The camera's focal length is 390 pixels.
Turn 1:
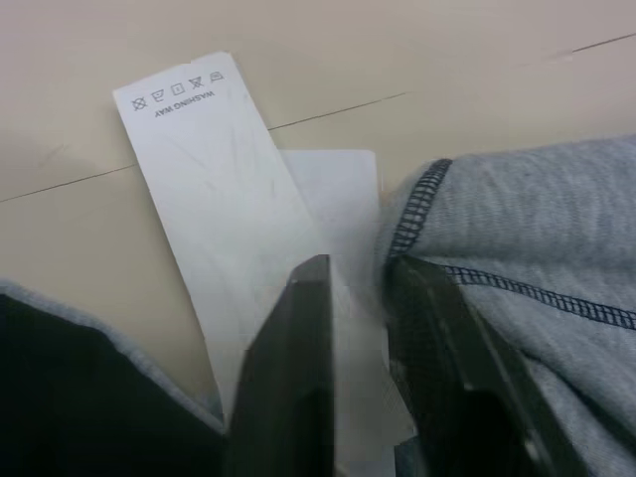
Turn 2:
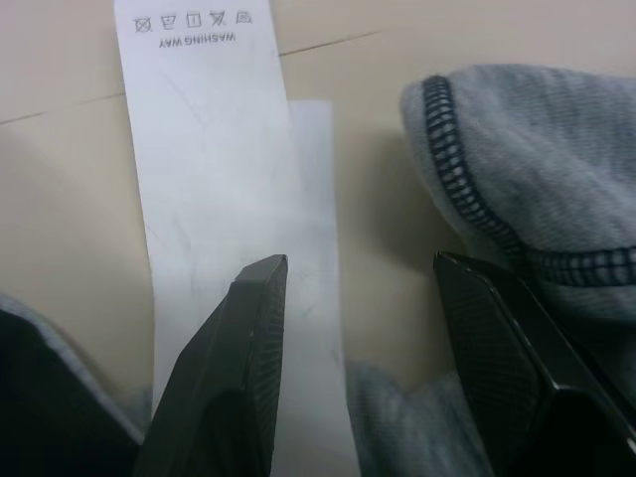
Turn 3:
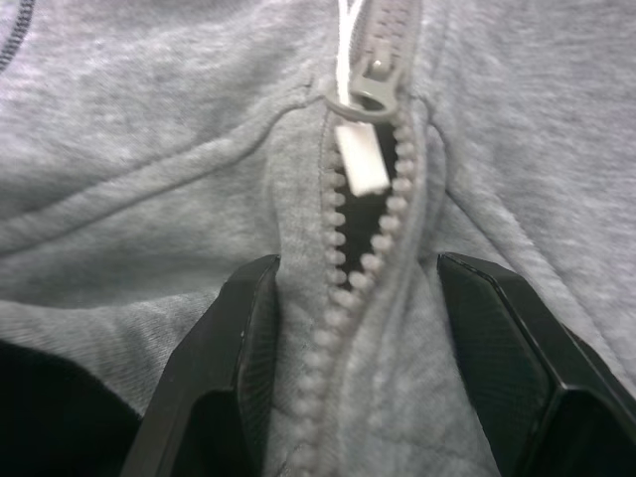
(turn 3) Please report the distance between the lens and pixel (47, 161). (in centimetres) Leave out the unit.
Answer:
9.6
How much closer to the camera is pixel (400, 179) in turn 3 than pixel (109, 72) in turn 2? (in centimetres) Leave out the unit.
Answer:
3.3
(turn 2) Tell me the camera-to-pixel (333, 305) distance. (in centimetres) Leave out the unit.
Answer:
9.9
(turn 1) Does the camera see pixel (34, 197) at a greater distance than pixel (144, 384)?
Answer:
Yep.
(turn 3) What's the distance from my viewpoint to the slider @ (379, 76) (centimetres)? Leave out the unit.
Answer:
9.0
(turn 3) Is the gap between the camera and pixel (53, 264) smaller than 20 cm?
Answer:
Yep.
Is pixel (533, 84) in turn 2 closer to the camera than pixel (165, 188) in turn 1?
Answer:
Yep.
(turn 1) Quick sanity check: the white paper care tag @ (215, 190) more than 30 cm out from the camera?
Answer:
Nope.
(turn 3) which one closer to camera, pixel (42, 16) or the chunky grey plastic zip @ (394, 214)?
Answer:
chunky grey plastic zip @ (394, 214)
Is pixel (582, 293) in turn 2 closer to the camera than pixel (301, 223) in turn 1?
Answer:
Yep.
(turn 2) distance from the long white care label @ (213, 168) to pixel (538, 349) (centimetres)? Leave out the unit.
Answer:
8.8
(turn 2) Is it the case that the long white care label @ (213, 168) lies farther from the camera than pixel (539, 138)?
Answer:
Yep.
